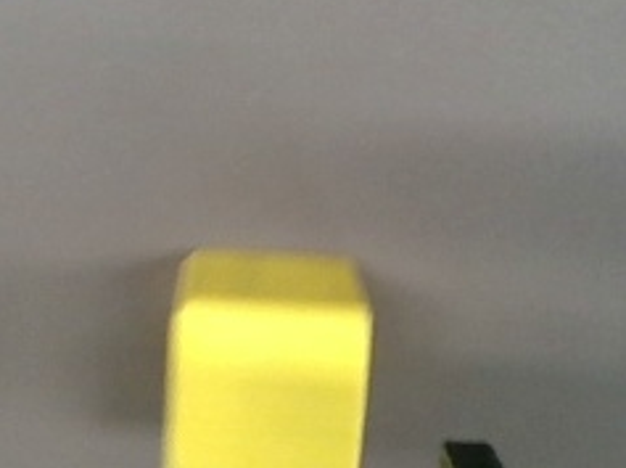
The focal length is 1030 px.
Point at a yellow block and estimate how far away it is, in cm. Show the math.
Pixel: (268, 371)
Edges: (167, 369), (370, 381)
Span in the image = √((370 - 167)² + (381 - 369)²) = 203 px
True span ≈ 5.1 cm
Distance = focal length · true span / span in the image = 1030 · 5.1 / 203 = 25.9 cm
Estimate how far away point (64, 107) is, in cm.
29.0
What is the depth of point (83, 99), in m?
0.289
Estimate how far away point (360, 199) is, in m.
0.291
